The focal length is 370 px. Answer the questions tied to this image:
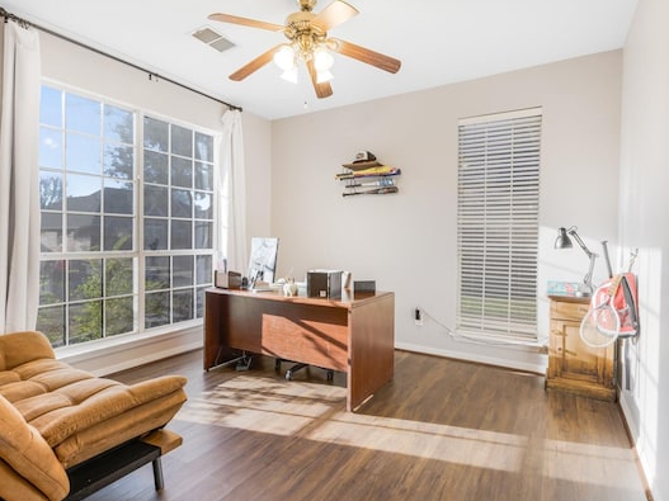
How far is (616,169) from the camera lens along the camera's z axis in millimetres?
3029

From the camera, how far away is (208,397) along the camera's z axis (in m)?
2.97

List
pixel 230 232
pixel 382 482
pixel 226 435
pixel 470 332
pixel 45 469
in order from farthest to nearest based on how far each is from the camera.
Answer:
pixel 230 232, pixel 470 332, pixel 226 435, pixel 382 482, pixel 45 469

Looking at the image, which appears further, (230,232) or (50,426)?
(230,232)

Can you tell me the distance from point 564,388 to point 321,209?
3.16 meters

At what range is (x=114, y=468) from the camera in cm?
171

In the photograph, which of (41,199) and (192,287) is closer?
(41,199)

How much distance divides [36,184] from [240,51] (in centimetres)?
192

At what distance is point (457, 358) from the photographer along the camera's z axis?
379 cm

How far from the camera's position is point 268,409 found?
2.77 m

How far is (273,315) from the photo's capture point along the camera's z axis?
328 cm

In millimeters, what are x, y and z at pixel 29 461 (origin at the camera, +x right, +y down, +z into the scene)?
(-1104, 765, 1441)

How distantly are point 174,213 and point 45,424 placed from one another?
277 cm

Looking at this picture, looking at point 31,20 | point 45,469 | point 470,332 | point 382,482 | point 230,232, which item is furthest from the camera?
point 230,232

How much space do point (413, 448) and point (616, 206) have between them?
2587 millimetres

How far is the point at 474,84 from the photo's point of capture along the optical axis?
3656mm

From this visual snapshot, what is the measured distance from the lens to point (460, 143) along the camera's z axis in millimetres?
3774

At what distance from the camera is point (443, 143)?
3850mm

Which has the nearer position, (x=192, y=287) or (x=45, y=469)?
(x=45, y=469)

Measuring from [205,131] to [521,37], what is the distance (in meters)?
3.33

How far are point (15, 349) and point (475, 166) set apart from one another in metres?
3.95

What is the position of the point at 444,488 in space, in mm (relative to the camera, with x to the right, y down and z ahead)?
(557, 1194, 1873)

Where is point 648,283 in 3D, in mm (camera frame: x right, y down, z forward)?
(1762, 185, 2013)
